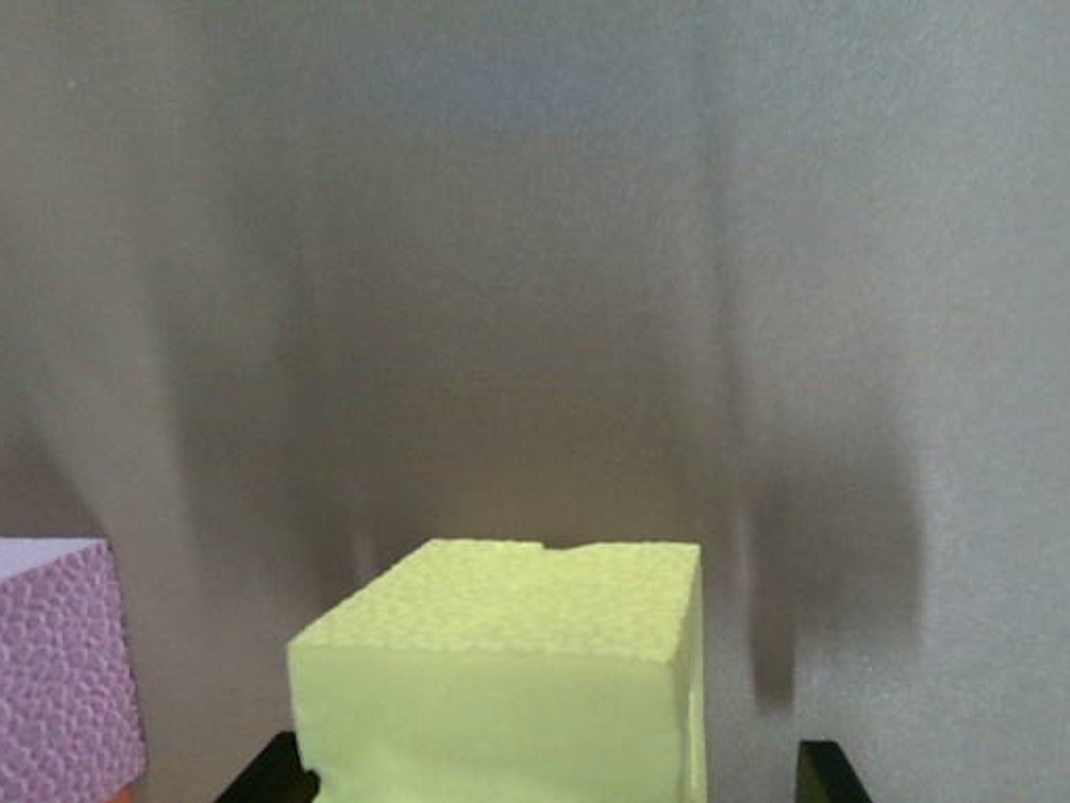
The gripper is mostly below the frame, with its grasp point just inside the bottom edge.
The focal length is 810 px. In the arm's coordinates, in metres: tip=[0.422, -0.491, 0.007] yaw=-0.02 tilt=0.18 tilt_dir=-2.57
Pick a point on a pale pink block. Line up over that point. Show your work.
Pale pink block: at (36, 695)
Where the gripper would land: (560, 781)
Gap right in the image ≈ -0.109 m
Gap up in the image ≈ 0.017 m
Image right, in the arm's axes = (cos(yaw), sin(yaw)) = (cos(-0.02), sin(-0.02)) = (1.000, -0.020)
Image up, in the arm's axes = (-sin(yaw), cos(yaw)) = (0.020, 1.000)
Move = gap right · image right + gap up · image up = -0.109 · (1.000, -0.020) + 0.017 · (0.020, 1.000) = (-0.109, 0.019) m
Goal = tip + move = (0.422, -0.491) + (-0.109, 0.019) = (0.313, -0.472) m
Length of the move = √((-0.109)² + 0.019²) = 0.111 m
Already lined up (within 0.02 m)? 0.111 ≥ 0.02, so no
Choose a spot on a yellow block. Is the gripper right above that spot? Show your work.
Yellow block: at (501, 697)
Where the gripper would land: (560, 781)
Gap right in the image ≈ 0.002 m
Gap up in the image ≈ 0.039 m
Image right, in the arm's axes = (cos(yaw), sin(yaw)) = (cos(-0.02), sin(-0.02)) = (1.000, -0.020)
Image up, in the arm's axes = (-sin(yaw), cos(yaw)) = (0.020, 1.000)
Move = gap right · image right + gap up · image up = 0.002 · (1.000, -0.020) + 0.039 · (0.020, 1.000) = (0.003, 0.039) m
Goal = tip + move = (0.422, -0.491) + (0.003, 0.039) = (0.425, -0.452) m
Length of the move = √(0.003² + 0.039²) = 0.039 m
Lined up (within 0.02 m)? 0.039 ≥ 0.02, so no
